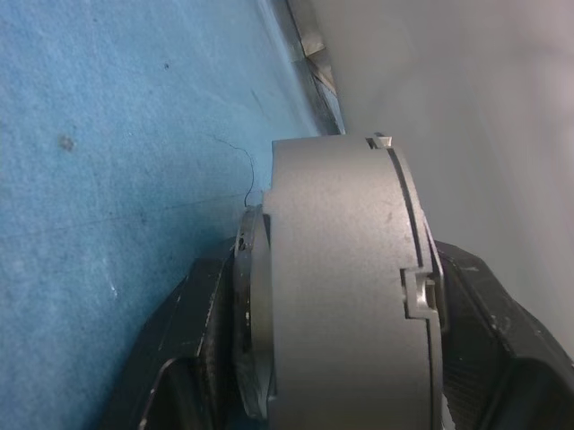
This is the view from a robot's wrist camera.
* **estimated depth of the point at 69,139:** 3in
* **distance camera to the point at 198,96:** 6in
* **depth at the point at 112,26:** 4in
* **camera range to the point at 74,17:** 4in
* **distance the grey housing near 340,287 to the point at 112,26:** 4in
